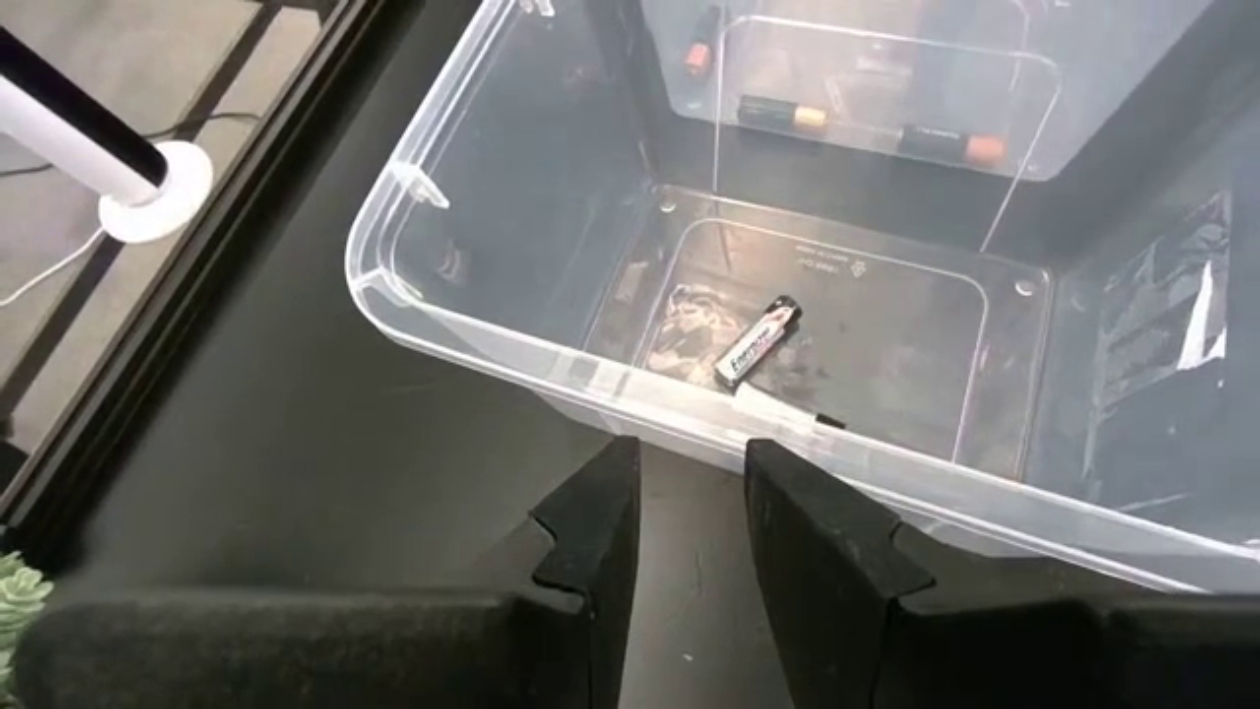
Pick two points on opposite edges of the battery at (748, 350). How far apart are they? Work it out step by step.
Physical size ~ 5.7 cm
Edges: (718, 381), (796, 303)
Size in the image = sqrt((796 - 718)**2 + (381 - 303)**2) = 110 px
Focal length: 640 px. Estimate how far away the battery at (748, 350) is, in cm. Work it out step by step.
Depth = focal length * physical size / size in the image = 640 * 5.7 / 110 = 33.2 cm
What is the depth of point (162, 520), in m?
0.343
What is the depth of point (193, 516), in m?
0.341
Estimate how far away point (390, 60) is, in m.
0.476
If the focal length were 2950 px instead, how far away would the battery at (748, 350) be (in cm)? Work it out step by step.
Depth = focal length * physical size / size in the image = 2950 * 5.7 / 110 = 152.9 cm
